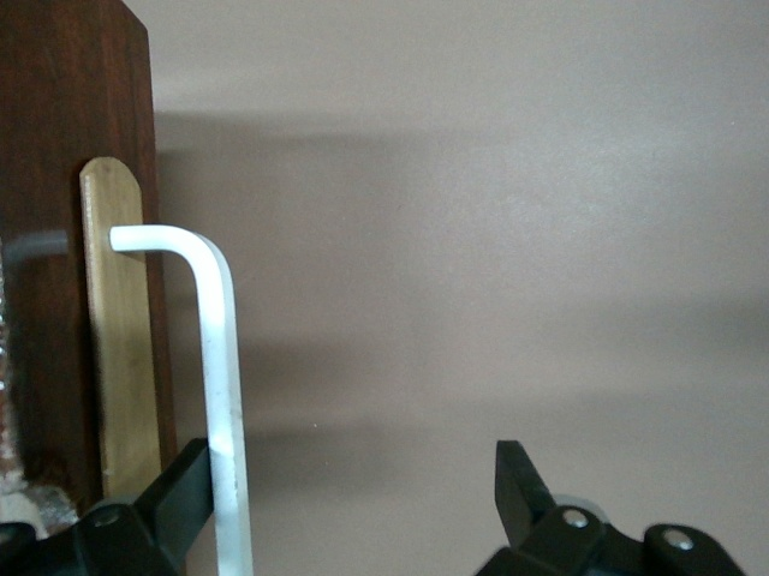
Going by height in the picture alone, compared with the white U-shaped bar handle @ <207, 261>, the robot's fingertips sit lower.
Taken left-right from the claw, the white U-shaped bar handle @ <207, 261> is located 4.4 centimeters to the left.
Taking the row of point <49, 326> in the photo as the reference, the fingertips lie below it.
